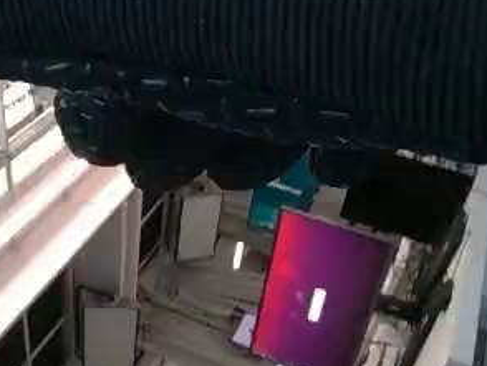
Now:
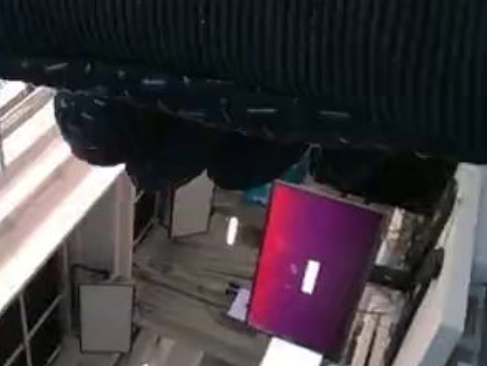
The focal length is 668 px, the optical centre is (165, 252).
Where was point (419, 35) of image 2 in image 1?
on the gripper
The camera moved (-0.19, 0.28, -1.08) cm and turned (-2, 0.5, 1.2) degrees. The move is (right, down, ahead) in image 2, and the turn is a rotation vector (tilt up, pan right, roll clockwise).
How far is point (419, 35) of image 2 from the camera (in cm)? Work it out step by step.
Match in image 1: it moves with the camera, so can't triangulate
Depth: about 6.0 cm
